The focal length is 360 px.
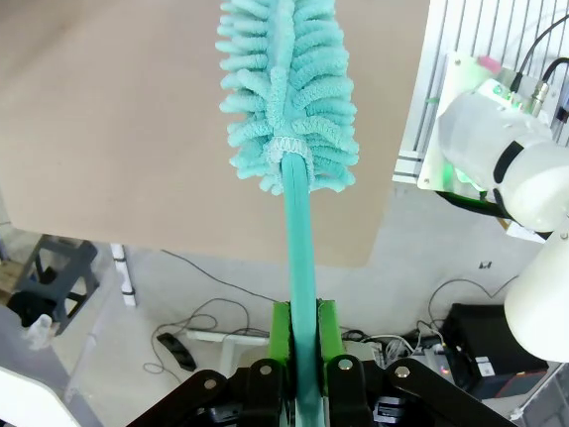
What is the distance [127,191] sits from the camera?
0.46 m

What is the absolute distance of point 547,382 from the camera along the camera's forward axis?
7.449 feet

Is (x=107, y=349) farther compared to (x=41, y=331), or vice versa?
(x=107, y=349)

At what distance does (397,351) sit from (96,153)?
189.2cm

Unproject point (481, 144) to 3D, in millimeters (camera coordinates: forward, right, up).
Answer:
(431, 265, 94)

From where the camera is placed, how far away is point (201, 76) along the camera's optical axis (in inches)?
15.04

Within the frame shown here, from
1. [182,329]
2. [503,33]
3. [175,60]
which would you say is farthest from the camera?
[182,329]

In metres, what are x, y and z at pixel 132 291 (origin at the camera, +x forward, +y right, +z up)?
(1.745, -0.798, -0.408)

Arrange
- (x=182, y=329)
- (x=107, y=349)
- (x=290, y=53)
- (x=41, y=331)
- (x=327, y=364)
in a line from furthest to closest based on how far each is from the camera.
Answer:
(x=107, y=349) > (x=182, y=329) > (x=41, y=331) > (x=290, y=53) > (x=327, y=364)

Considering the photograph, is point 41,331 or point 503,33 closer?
point 503,33

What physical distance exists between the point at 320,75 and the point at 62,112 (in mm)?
402

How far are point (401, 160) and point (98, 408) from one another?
3373 mm

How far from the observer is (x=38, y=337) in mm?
1272

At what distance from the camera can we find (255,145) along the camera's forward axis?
14.9 cm

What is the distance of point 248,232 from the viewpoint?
1.619 ft

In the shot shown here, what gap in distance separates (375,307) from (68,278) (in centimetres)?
150.7

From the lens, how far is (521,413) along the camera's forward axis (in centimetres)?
242.0

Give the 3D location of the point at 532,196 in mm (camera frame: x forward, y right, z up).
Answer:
(328, 271, 20)

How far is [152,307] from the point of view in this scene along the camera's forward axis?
184.3cm

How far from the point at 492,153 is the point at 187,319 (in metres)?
1.80

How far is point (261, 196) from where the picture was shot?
0.46 meters

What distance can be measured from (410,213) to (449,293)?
0.58 meters

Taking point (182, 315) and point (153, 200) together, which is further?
point (182, 315)
